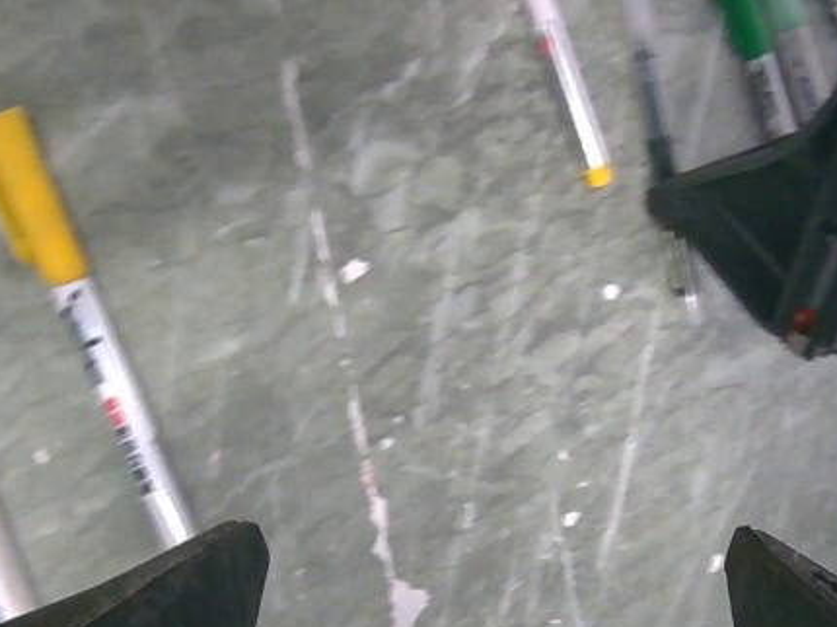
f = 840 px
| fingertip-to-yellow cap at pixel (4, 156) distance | 6.1 in. |
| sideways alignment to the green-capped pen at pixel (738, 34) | 3.5 in right. |
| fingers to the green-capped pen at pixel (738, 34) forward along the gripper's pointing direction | 10.4 in. |
